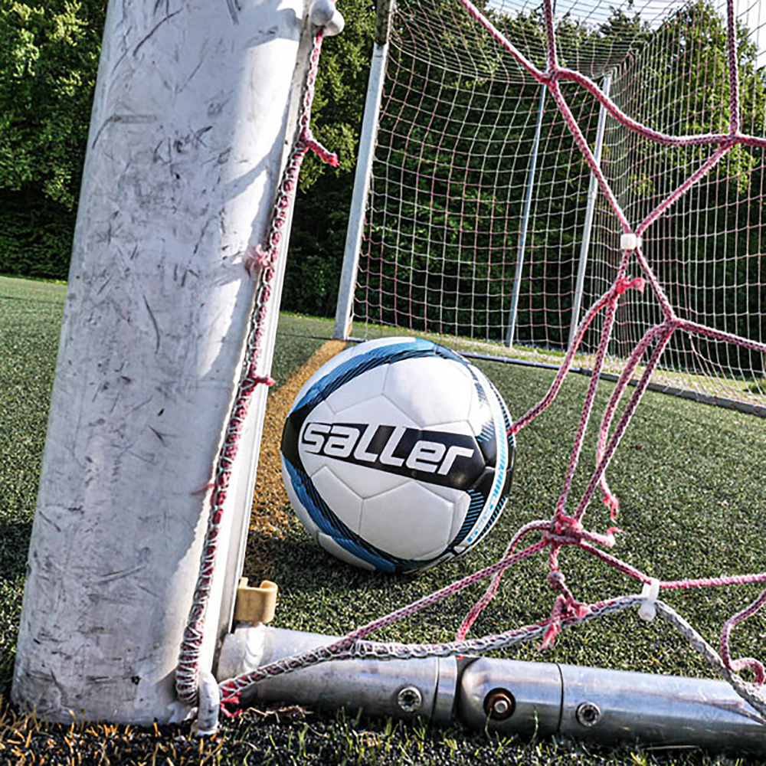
Before I do anything, I need to know how wide the white net clip at (207,705) is. (in cm) 1.4 centimeters.
The soccer ball — how wide is it in reality, in cm? 21.4 centimeters.
Longest visible extent of the rope netting strand at (249,378), in cm? 47.0 centimeters.
Who is nearer to the camera, the soccer ball or the rope netting strand at (249,378)? The rope netting strand.
i need the depth for the white net clip at (207,705)
(in cm) 80.4 centimeters.
